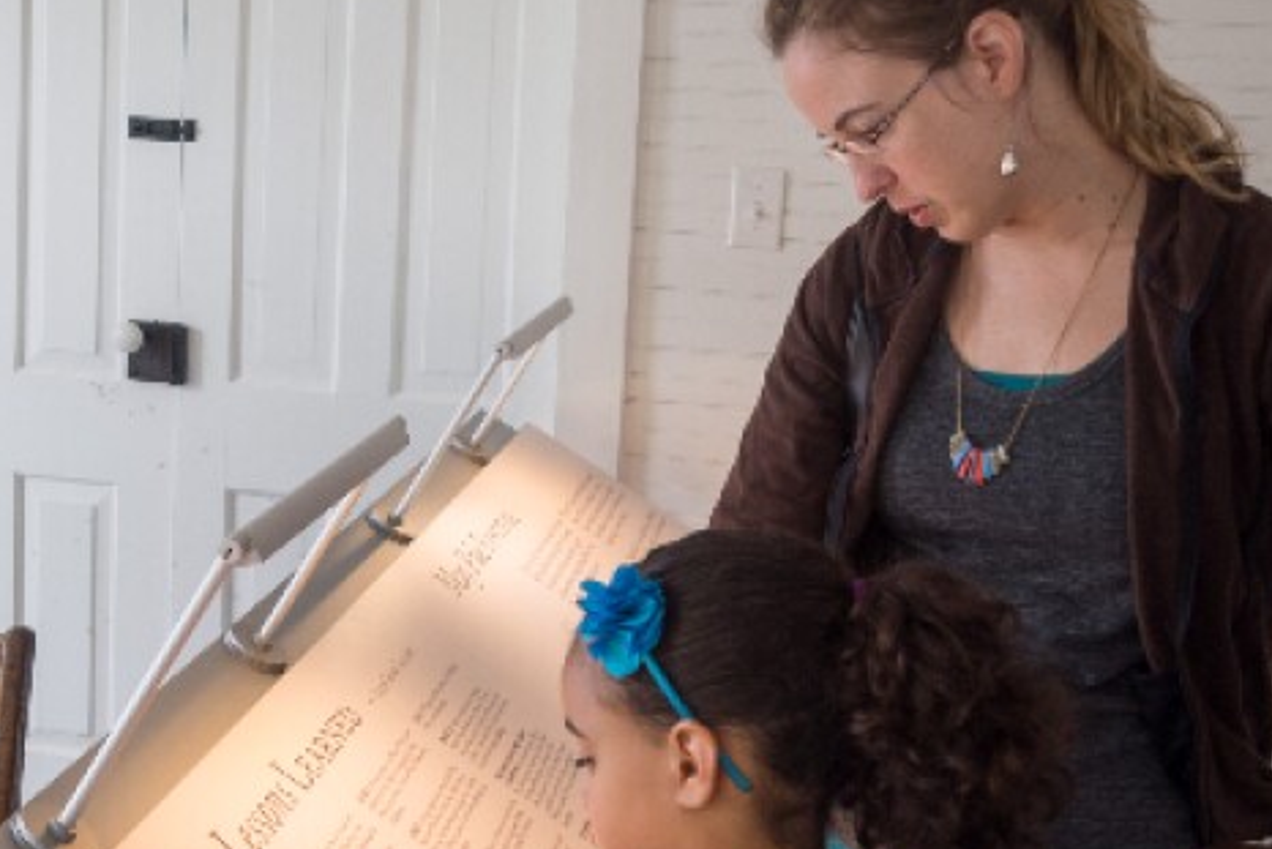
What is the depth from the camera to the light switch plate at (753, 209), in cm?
392.4
